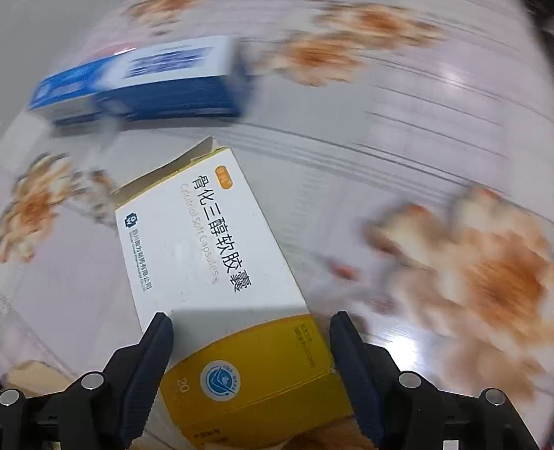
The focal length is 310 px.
Query: From where this photo was taken, how far away is the spot at (69, 313)? Don't use digits.
Result: One hundred fifty-seven millimetres
Query: Not the pixel distance, the real one: how far is the spot at (101, 329) from the spot at (158, 278)? Don't use digits.
Result: Sixty-two millimetres
Query: Work out how far the spot at (117, 0) is from the camera's viewpoint. Don't use digits.
Result: Two hundred ninety-six millimetres
Query: From the camera's point of view, is the spot at (422, 409) or the spot at (252, 65) farther away?
Result: The spot at (252, 65)
Query: Could you work out the distance between the spot at (422, 409) and the spot at (252, 65)? Don't use digits.
Result: Two hundred forty-eight millimetres
Query: Distance, the spot at (69, 313) to the spot at (193, 420)? Don't use digits.
Result: One hundred sixteen millimetres
Query: Can you tell how far the spot at (101, 329) is from the camera? Don't use digits.
Result: One hundred fifty-one millimetres
Query: The spot at (158, 278) or the spot at (193, 420): which one is nearer the camera?
Result: The spot at (193, 420)
